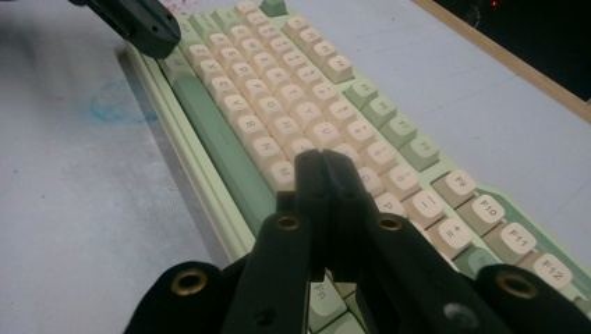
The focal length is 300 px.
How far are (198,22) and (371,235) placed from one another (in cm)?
22.4

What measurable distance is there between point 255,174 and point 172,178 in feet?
0.18

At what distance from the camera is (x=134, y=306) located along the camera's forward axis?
13.5cm

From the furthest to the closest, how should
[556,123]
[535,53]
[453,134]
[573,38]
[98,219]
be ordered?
[535,53] > [573,38] > [556,123] > [453,134] > [98,219]

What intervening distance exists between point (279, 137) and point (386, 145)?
6.3cm

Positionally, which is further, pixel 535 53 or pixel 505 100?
pixel 535 53

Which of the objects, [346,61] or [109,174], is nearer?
[109,174]

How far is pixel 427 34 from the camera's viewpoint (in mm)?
368

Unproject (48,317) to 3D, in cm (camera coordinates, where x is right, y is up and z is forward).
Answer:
(-10.4, -6.4, 12.6)

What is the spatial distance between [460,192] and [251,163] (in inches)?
4.52

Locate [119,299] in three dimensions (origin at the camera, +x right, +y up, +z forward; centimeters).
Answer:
(-7.9, -6.0, 13.5)

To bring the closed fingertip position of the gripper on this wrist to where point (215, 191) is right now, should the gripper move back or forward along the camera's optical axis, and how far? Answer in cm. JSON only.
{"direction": "forward", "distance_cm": 4.2}

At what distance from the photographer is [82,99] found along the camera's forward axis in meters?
0.20

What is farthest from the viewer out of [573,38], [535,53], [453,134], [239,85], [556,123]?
[535,53]

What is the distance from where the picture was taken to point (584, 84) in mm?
1239

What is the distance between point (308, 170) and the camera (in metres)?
0.09

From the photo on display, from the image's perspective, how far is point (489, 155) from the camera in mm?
250

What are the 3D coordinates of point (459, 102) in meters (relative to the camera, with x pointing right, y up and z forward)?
(0.158, 0.062, 0.289)

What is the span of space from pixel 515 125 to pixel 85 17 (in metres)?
0.40

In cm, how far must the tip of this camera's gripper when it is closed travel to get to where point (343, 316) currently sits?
5.7

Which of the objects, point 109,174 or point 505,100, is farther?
point 505,100

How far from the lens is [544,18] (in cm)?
134.2

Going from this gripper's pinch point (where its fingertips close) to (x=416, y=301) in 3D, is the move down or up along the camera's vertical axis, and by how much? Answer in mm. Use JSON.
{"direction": "down", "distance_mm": 16}

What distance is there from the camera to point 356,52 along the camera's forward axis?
0.31 m

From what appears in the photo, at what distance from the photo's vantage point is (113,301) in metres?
0.13

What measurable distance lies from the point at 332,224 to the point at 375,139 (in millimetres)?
115

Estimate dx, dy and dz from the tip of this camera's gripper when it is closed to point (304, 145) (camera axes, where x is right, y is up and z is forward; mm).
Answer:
(-3, 19, 61)
